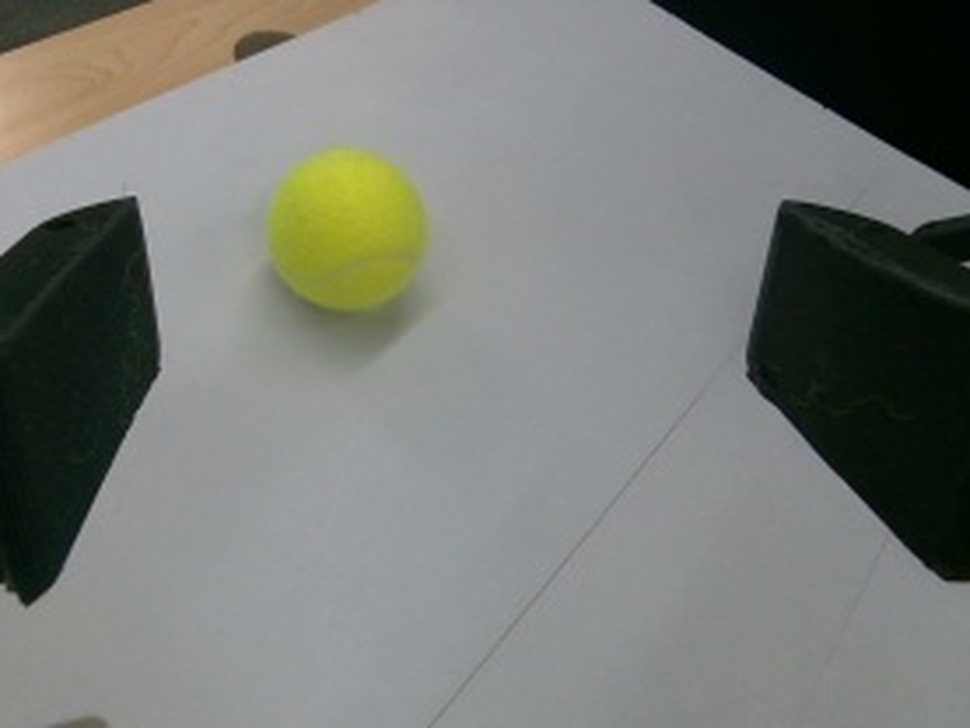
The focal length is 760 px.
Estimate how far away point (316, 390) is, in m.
0.307
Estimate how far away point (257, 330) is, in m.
0.319
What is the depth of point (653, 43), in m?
0.514
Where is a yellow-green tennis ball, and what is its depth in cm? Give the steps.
Pixel: (348, 215)
Opposite edges: (348, 148), (348, 309)
Apparent size = 309 - 148 = 161 px
Physical size ≈ 6.4 cm
Distance = focal length · physical size / apparent size = 760 · 6.4 / 161 = 30.2 cm
